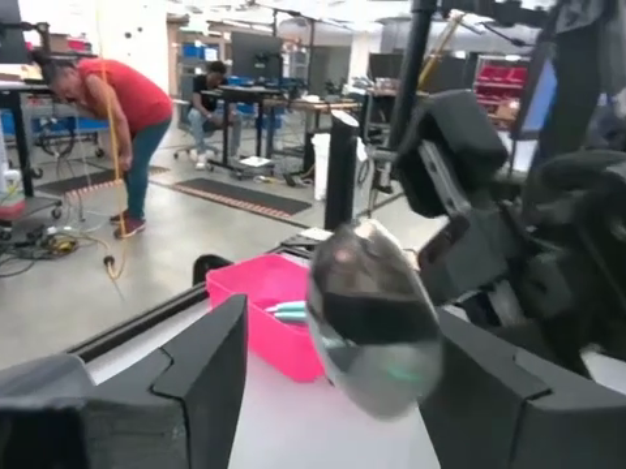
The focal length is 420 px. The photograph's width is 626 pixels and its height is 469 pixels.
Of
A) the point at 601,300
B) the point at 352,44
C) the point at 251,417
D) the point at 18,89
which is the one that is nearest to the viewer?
the point at 601,300

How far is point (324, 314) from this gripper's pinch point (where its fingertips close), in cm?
2.8

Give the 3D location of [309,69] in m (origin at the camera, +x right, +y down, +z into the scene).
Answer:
(-0.047, -1.980, 5.090)

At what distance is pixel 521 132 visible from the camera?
31.31 inches

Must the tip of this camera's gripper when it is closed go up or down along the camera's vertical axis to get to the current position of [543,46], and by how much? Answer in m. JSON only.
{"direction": "up", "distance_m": 0.336}

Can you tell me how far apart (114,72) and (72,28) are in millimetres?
2765

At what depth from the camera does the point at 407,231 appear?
3.35 meters

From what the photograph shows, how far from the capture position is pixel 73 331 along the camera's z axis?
186.4cm

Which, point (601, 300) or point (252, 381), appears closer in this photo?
point (601, 300)

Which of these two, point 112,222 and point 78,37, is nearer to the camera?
point 112,222

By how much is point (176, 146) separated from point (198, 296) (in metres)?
5.16

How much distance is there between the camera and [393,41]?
16.915 feet

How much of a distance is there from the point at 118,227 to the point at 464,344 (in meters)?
3.34

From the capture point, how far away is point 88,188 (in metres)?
3.67

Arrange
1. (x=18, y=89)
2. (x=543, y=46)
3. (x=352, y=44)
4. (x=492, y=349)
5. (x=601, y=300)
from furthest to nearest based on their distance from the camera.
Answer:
(x=352, y=44), (x=18, y=89), (x=543, y=46), (x=601, y=300), (x=492, y=349)

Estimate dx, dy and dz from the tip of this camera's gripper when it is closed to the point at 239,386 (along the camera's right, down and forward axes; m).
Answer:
(-0.019, 0.012, -0.021)

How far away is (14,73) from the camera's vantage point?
9.480 ft

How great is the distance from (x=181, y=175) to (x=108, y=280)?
2.39 metres

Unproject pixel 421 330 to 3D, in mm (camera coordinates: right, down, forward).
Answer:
(19, 17, 77)

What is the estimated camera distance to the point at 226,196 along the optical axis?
3937mm

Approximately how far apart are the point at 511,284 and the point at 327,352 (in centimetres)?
12.4

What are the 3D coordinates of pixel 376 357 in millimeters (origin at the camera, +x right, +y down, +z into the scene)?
(11, 22, 77)

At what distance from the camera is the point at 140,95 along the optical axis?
253.5 cm

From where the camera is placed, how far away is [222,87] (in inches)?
169.35

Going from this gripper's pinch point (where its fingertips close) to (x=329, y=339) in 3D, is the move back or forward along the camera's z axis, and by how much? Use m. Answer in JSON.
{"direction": "back", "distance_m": 0.028}

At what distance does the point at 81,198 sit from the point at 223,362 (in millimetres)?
3979

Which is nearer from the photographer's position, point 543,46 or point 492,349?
point 492,349
